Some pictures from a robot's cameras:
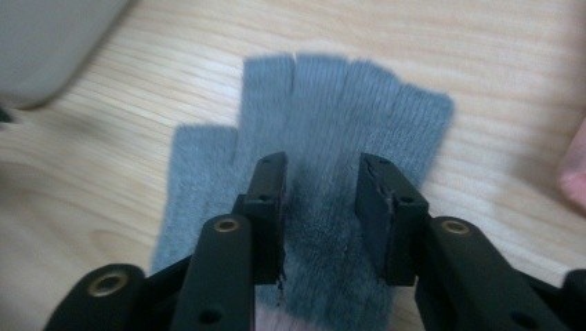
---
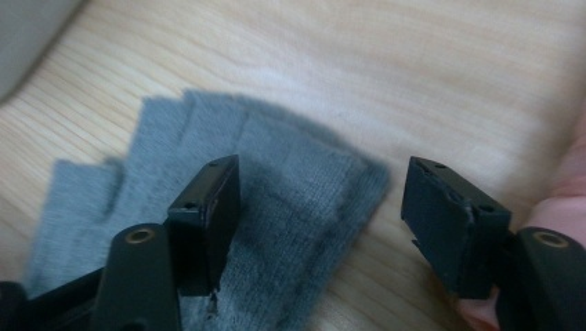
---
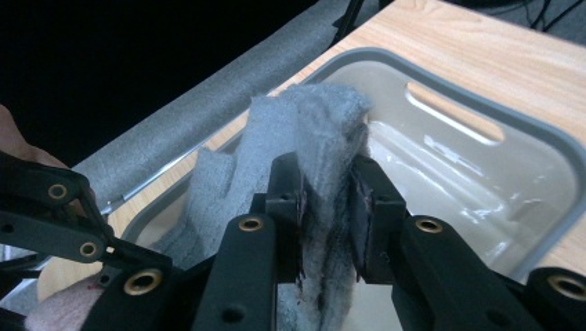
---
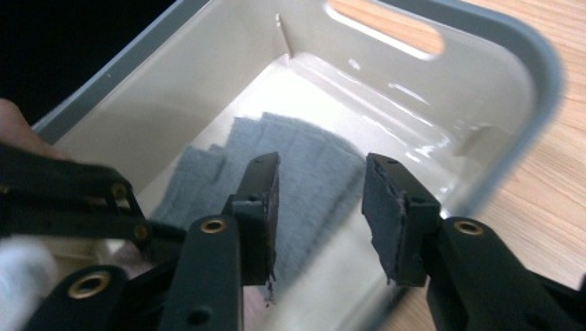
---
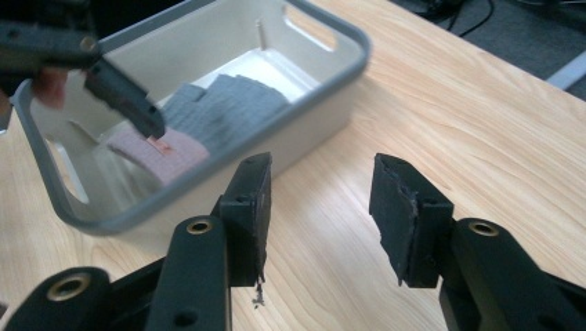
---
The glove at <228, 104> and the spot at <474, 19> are 1513 millimetres apart.
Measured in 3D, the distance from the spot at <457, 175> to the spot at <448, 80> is 129 millimetres.
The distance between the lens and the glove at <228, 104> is 313 millimetres.
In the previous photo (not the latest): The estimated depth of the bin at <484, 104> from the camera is 151 millimetres.
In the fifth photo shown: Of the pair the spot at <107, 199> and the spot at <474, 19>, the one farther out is the spot at <474, 19>.
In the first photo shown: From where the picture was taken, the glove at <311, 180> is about 100 millimetres away.
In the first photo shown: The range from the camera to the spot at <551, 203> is 109 millimetres.
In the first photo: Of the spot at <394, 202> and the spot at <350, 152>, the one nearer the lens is the spot at <394, 202>.
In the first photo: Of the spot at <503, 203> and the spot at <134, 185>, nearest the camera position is the spot at <503, 203>.
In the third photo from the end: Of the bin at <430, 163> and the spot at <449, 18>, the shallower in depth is the bin at <430, 163>.
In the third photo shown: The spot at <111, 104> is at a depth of 1135 millimetres.
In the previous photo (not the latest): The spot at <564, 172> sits 175 millimetres from the camera.
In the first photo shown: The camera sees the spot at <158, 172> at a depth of 138 millimetres.
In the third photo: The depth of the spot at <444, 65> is 336 millimetres.
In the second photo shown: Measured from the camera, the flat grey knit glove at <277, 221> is 93 millimetres away.
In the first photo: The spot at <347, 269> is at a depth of 87 millimetres.
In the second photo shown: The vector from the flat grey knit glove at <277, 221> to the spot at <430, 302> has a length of 60 millimetres.
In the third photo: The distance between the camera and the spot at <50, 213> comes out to 79 millimetres.
